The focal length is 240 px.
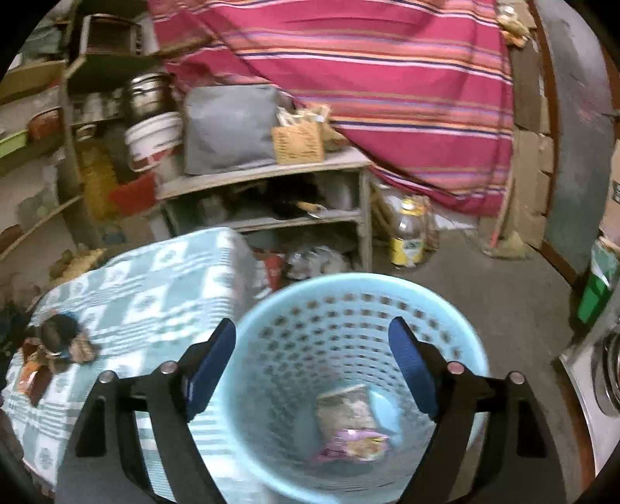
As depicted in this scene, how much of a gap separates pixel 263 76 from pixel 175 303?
102.0 centimetres

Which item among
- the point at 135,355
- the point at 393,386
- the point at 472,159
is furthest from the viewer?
the point at 472,159

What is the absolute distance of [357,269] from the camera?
1040 millimetres

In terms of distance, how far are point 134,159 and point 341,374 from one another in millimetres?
1199

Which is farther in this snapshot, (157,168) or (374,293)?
(157,168)

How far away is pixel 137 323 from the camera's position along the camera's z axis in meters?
0.285

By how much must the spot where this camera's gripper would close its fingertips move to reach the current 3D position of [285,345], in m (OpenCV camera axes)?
(-0.034, 0.079, 0.157)

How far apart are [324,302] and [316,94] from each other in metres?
0.927

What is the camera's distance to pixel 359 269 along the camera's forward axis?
3.400 ft

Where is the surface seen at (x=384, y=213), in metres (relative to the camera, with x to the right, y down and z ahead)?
(0.353, -0.195, 1.093)

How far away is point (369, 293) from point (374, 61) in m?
1.033

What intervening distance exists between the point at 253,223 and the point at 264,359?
0.686m

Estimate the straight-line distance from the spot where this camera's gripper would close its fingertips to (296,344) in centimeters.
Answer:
19.2

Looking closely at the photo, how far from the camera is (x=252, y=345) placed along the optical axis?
23.8 centimetres

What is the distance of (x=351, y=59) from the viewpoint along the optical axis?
765mm

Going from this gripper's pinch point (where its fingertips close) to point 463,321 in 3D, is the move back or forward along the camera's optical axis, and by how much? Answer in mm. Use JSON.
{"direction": "forward", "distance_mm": 71}

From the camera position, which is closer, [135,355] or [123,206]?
[135,355]

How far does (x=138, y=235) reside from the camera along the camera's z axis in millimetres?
708

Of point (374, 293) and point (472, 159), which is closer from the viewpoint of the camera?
point (374, 293)

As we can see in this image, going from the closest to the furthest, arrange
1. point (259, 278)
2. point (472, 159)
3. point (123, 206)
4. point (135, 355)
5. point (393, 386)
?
point (135, 355) < point (393, 386) < point (259, 278) < point (123, 206) < point (472, 159)

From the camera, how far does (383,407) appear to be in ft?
1.065

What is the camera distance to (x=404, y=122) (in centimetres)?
89.9

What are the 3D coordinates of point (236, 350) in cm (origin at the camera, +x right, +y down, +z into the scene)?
(-7.2, 9.2, 21.0)

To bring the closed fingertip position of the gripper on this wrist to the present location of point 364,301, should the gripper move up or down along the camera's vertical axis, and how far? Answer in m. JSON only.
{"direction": "down", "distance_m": 0.024}

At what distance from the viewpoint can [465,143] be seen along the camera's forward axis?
3.025 ft

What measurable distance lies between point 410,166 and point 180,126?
1108 millimetres

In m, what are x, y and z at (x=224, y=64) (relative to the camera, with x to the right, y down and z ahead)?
(-0.399, -0.871, 0.783)
